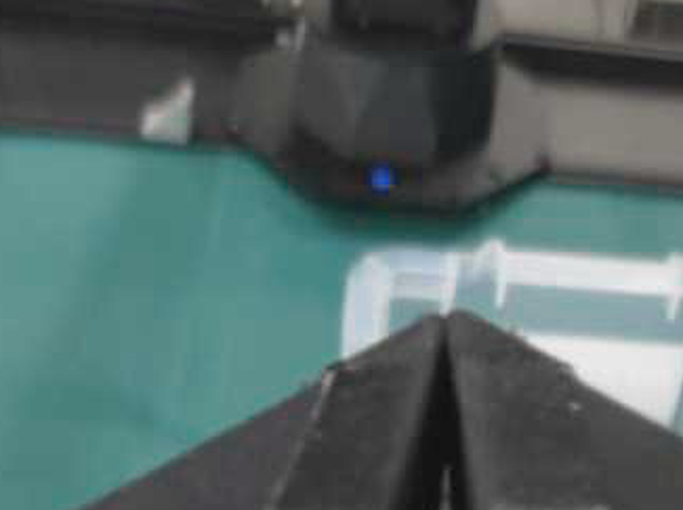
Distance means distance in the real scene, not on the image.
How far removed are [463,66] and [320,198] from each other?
4.34 inches

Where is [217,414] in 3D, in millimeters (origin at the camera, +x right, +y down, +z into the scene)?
(-62, 80, 690)

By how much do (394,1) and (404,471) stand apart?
2.231 feet

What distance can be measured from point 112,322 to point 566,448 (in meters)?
0.649

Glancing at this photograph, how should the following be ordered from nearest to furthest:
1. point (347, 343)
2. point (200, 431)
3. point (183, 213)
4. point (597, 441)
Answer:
point (597, 441) → point (347, 343) → point (200, 431) → point (183, 213)

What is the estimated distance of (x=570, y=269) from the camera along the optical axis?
20.74 inches

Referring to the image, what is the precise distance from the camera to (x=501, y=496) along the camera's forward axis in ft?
0.319

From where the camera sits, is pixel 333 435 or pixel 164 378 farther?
pixel 164 378

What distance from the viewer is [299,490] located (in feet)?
0.322

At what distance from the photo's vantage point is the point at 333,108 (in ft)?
2.593

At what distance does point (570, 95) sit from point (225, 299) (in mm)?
284

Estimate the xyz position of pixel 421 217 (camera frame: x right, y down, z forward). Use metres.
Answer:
(0.047, -0.022, 0.807)

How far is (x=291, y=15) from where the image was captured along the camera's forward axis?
922 millimetres

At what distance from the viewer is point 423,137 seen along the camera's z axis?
788mm

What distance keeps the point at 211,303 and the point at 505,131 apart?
0.700 ft

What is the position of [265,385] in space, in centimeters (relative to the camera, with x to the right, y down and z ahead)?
(-3.9, 6.7, 70.6)

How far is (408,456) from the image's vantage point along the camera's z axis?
110 millimetres

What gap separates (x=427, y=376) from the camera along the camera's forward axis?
5.20 inches

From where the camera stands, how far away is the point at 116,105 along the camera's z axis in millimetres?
873

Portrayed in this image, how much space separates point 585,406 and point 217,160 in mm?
748

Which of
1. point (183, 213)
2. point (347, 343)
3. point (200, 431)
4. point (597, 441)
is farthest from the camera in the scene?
point (183, 213)

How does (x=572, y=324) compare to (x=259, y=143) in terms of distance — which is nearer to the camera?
(x=572, y=324)

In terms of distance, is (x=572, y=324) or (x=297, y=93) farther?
(x=297, y=93)
